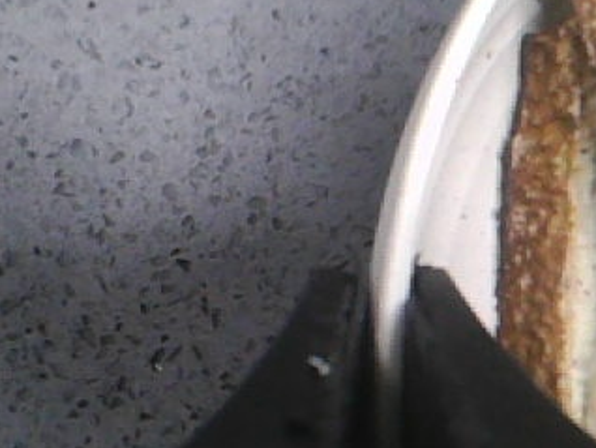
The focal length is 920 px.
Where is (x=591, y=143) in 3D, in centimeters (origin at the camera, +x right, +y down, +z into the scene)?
(5.2, -1.4, 15.8)

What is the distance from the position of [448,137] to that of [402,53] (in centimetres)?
6.4

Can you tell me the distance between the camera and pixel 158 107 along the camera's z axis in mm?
182

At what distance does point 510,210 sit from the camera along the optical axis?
0.515 feet

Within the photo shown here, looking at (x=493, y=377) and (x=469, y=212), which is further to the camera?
(x=469, y=212)

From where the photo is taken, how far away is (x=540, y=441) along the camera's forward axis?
0.078m

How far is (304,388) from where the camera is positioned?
0.298ft

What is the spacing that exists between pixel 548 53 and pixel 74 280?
0.094 meters

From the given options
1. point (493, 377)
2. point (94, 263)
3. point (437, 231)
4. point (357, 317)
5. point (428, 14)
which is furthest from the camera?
point (428, 14)

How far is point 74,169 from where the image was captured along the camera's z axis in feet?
0.569

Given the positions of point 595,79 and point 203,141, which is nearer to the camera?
point 595,79

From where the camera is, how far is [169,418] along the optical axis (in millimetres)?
176

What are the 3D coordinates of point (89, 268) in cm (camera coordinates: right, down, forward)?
(-3.7, 0.8, 17.3)

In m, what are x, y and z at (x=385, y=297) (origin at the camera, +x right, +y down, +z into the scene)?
(0.011, 0.009, 0.114)

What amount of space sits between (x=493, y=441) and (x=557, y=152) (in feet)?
0.294

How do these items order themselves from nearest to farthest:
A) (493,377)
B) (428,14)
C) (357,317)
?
(493,377) < (357,317) < (428,14)

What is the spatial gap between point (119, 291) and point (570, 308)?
8.1 centimetres

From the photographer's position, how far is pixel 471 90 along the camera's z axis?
155 mm

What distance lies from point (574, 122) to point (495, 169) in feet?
0.053

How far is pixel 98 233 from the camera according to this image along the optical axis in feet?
0.571

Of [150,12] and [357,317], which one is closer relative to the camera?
[357,317]

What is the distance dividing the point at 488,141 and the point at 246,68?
0.058 metres

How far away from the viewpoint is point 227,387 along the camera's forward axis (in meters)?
0.181
